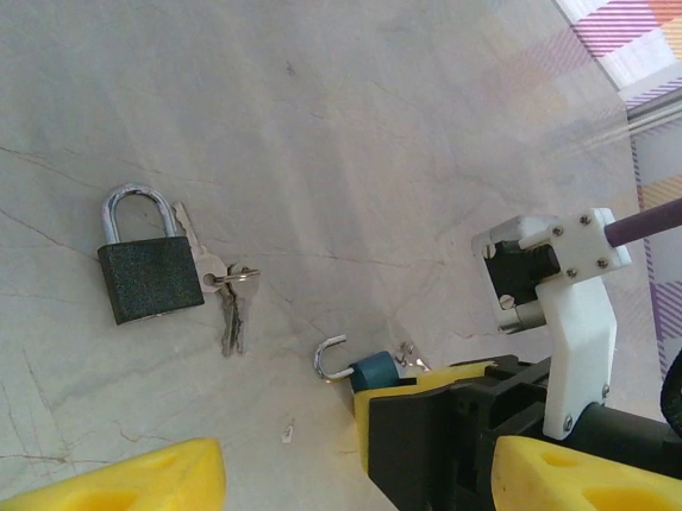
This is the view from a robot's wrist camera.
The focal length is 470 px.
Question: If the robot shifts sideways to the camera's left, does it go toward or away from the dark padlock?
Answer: toward

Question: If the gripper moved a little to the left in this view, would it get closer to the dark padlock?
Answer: yes

